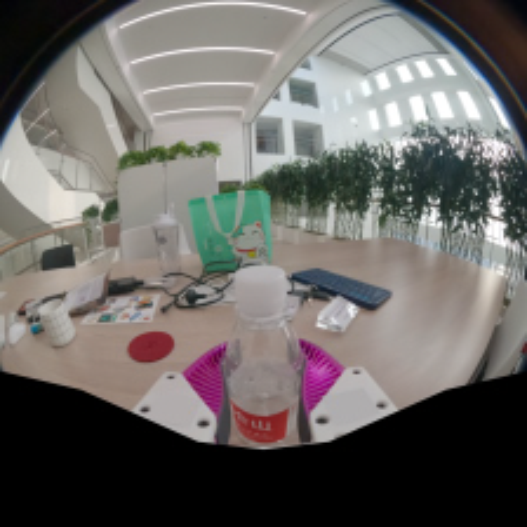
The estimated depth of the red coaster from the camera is 28 cm.
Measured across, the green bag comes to 24 cm.
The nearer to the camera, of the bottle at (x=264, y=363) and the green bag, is the bottle.
